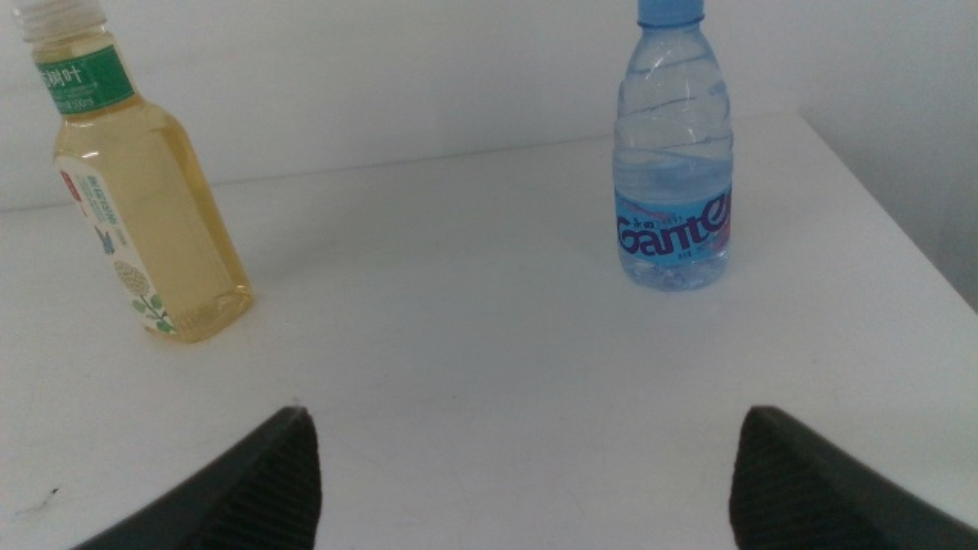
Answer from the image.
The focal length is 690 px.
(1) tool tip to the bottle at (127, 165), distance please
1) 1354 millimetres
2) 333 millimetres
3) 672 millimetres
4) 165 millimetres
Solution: 2
